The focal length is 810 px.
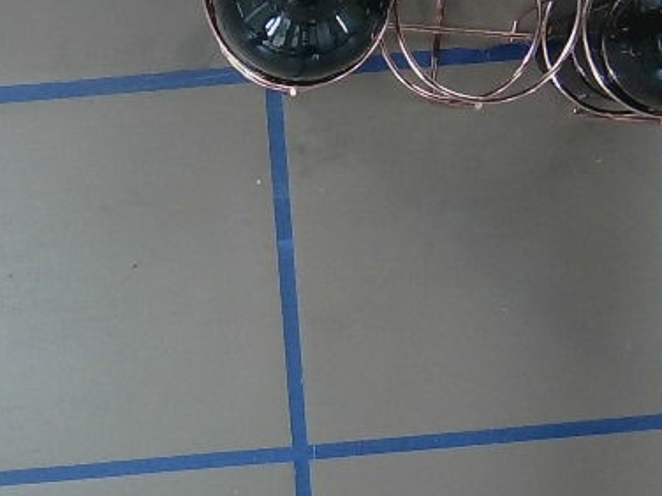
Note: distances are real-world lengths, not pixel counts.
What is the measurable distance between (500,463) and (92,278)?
0.284 metres

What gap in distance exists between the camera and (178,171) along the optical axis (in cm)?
48.4

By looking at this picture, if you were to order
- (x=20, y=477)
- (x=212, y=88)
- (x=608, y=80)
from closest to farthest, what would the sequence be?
(x=608, y=80) < (x=212, y=88) < (x=20, y=477)

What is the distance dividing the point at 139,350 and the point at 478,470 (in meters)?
0.229

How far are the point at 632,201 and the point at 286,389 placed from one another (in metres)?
0.243

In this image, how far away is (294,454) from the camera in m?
0.522

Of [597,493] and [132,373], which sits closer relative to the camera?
[132,373]

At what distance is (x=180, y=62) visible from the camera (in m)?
0.472

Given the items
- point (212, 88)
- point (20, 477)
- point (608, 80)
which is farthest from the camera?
point (20, 477)

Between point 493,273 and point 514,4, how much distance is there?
0.531 feet

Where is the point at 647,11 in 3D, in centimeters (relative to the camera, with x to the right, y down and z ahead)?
(12.9, -9.7, 33.6)

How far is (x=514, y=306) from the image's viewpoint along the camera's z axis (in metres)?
0.514

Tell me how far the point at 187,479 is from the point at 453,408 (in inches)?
6.89

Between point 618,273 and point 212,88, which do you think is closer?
point 212,88

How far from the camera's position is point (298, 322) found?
0.506 m

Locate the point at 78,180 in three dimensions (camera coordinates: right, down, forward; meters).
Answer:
(-0.152, -0.041, 0.480)

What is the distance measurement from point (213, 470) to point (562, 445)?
0.224 m

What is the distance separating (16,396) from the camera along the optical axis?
502 millimetres

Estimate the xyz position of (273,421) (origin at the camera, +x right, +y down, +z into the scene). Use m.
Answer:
(-0.036, 0.110, 0.517)

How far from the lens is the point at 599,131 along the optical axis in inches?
19.60

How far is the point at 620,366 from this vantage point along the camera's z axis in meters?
0.526

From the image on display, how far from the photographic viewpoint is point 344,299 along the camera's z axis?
1.659 feet

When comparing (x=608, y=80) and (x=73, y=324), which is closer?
(x=608, y=80)
